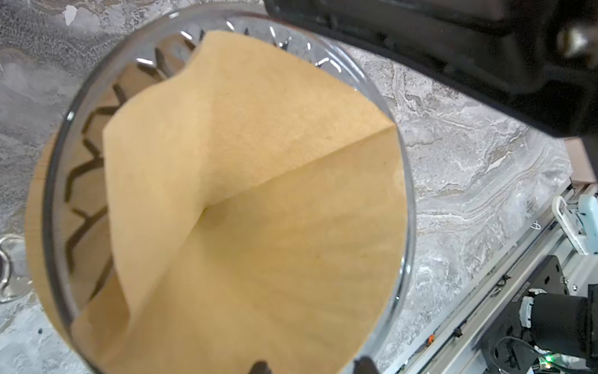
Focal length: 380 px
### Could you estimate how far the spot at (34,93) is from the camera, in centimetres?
23.2 centimetres

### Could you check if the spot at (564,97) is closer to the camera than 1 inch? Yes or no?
No

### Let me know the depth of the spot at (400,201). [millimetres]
123 millimetres

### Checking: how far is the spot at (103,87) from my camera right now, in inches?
3.5 inches

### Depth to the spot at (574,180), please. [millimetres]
623 millimetres

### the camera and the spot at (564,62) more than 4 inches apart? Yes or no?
No

